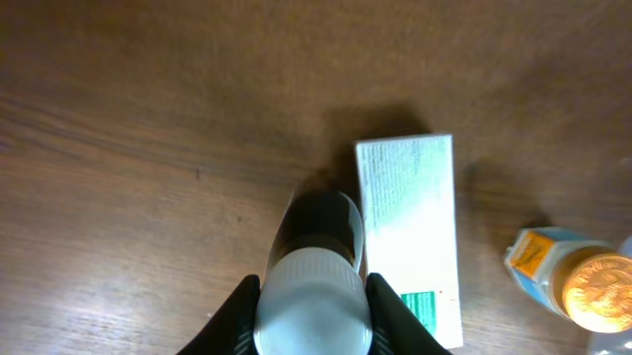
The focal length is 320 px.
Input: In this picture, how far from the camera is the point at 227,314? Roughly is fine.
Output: around 7 cm
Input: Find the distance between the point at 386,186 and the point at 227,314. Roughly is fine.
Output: around 12 cm
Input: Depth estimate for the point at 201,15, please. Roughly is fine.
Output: around 20 cm
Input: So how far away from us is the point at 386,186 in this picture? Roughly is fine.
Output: around 17 cm
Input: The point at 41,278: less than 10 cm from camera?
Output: no
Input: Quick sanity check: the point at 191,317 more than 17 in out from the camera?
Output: no
